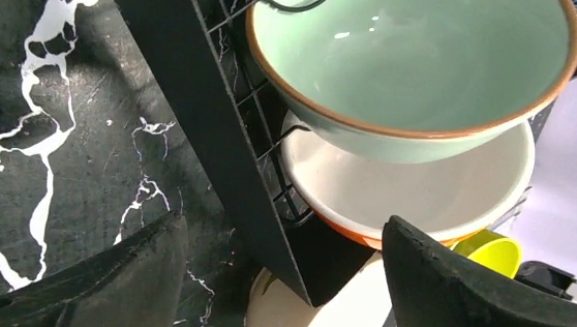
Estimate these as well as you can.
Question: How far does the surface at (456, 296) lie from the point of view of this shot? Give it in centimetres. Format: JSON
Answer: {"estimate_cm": 8.2}

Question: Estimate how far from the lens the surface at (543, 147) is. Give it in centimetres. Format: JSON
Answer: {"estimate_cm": 77.5}

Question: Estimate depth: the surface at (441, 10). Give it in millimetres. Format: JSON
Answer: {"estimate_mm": 211}

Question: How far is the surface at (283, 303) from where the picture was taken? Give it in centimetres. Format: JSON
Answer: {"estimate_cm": 26.2}

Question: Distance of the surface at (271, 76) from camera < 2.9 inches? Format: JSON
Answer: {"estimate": false}

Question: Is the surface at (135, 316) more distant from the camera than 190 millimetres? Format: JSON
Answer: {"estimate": false}

